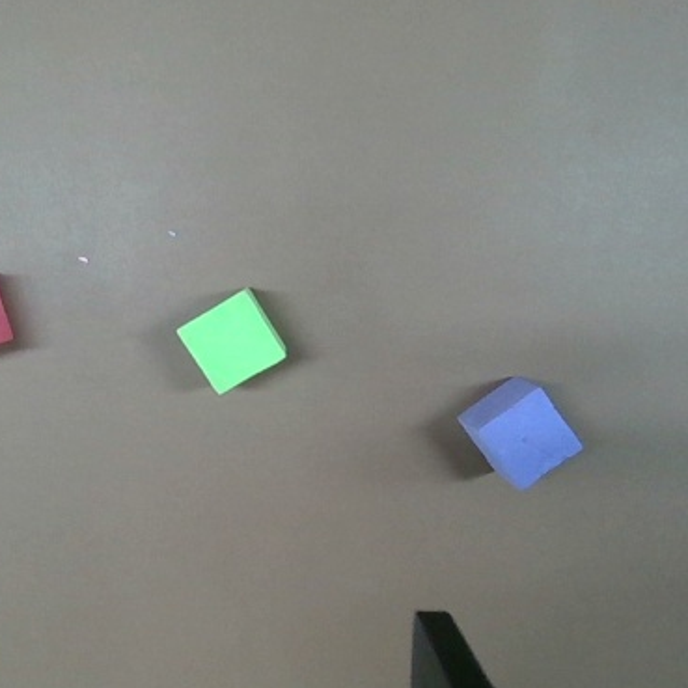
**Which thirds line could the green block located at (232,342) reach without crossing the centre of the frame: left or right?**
left

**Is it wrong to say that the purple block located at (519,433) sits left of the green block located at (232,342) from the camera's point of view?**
yes

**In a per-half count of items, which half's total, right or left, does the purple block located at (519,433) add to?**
right

